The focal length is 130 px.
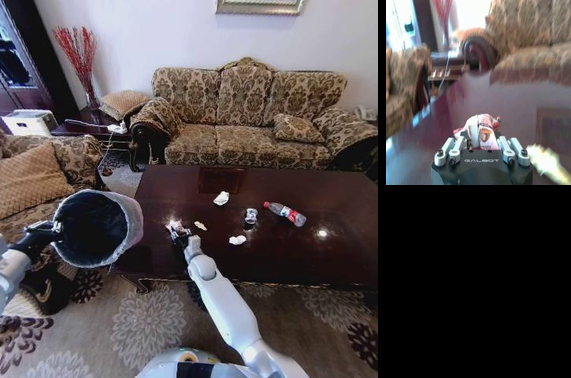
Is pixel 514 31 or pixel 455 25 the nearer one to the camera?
pixel 514 31

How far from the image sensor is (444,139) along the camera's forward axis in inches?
12.73

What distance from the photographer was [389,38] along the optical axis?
7.591ft

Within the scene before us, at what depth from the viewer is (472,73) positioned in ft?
2.64

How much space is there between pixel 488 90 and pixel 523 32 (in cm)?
123.7

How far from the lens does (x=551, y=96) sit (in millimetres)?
429

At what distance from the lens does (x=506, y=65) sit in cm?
114.0

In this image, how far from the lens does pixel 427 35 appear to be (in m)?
2.21

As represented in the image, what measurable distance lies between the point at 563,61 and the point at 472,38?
0.77 metres

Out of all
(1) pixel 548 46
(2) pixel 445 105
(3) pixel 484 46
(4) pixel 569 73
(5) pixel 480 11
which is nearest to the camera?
(2) pixel 445 105

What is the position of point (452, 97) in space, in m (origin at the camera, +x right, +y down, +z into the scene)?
(-0.116, 0.016, 0.543)

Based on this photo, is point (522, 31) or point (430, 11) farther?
point (430, 11)

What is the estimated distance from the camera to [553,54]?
1117mm

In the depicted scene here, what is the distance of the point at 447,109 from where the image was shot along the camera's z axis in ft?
1.51

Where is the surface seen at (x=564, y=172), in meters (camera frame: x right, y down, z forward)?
(0.142, 0.100, 0.213)

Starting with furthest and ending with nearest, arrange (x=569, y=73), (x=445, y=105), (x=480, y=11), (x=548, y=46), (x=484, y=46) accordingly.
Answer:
(x=480, y=11)
(x=548, y=46)
(x=484, y=46)
(x=569, y=73)
(x=445, y=105)

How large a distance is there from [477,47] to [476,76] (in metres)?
0.53

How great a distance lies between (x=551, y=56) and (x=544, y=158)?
1.04 m

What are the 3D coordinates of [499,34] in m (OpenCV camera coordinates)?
(0.206, -0.429, 1.262)

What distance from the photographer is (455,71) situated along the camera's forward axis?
1.46 meters

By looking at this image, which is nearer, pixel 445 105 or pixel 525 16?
pixel 445 105

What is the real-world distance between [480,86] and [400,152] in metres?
0.38

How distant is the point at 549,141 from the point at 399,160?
13.35 inches
